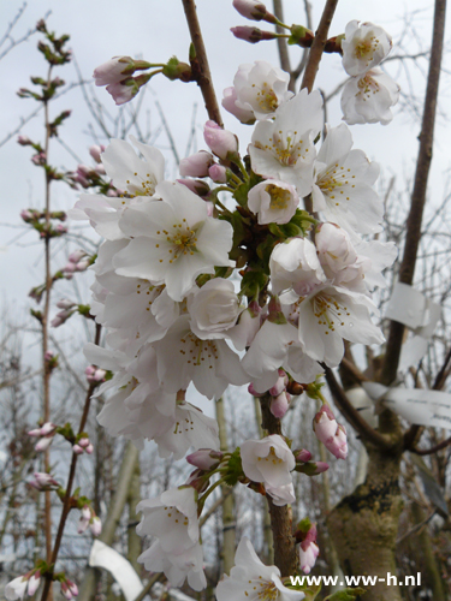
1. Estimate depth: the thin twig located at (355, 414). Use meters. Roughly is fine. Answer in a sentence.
The camera sees the thin twig located at (355, 414) at a depth of 0.38 metres.
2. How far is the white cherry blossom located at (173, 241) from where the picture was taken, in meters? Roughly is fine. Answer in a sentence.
Measured from the camera, the white cherry blossom located at (173, 241) is 0.20 metres away.
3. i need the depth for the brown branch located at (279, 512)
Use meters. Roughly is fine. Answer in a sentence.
In this image, the depth of the brown branch located at (279, 512) is roughly 0.21 metres.
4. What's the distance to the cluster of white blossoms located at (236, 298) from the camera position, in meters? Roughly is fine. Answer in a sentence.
The cluster of white blossoms located at (236, 298) is at a depth of 0.18 metres.
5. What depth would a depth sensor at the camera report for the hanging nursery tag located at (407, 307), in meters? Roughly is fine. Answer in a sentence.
The camera's distance to the hanging nursery tag located at (407, 307) comes out to 0.38 metres.
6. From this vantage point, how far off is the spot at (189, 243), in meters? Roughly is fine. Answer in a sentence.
The depth of the spot at (189, 243) is 0.20 metres.
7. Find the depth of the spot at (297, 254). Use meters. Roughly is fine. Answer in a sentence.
The camera's distance to the spot at (297, 254) comes out to 0.18 metres.
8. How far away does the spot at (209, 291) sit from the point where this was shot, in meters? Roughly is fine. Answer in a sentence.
The camera's distance to the spot at (209, 291) comes out to 0.18 metres.
